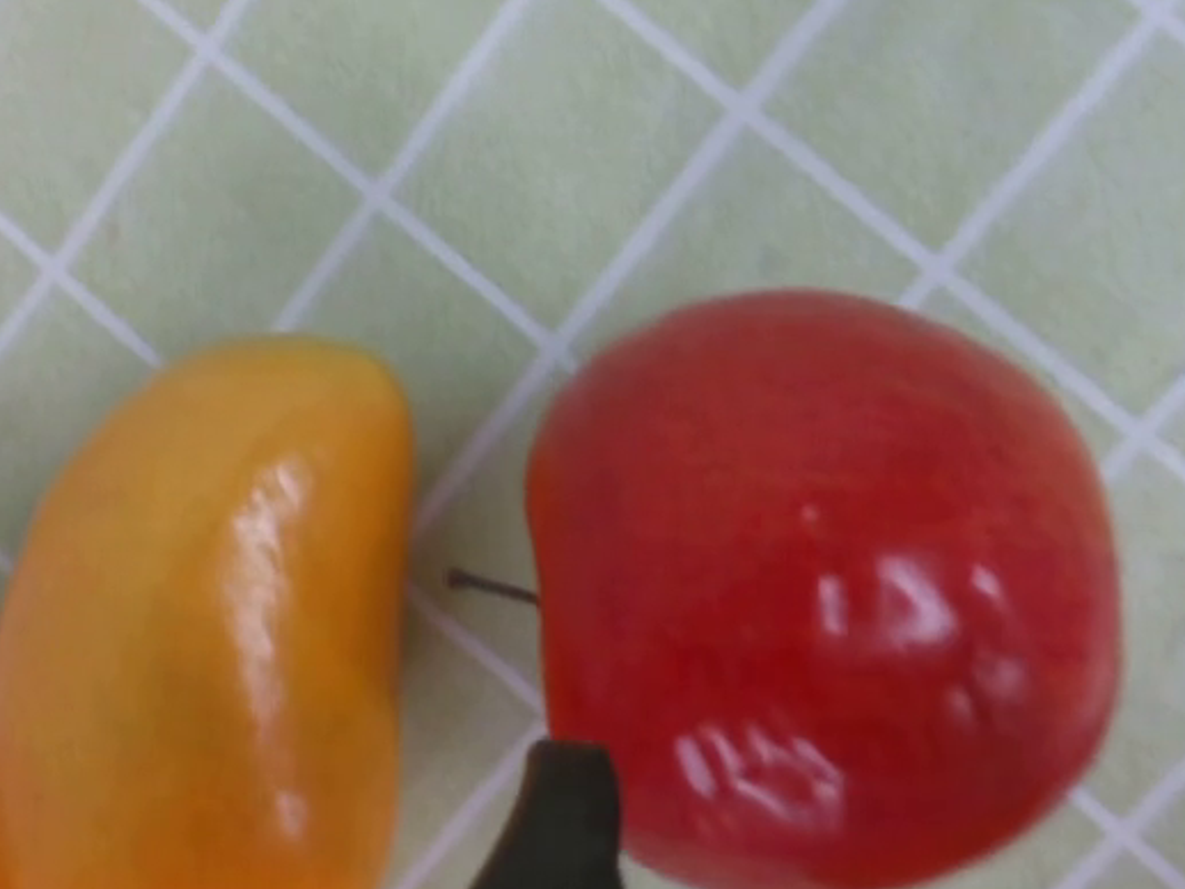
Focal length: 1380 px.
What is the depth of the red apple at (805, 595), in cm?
16.7
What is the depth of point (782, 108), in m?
0.223
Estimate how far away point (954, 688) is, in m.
0.154
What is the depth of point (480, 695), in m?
0.244
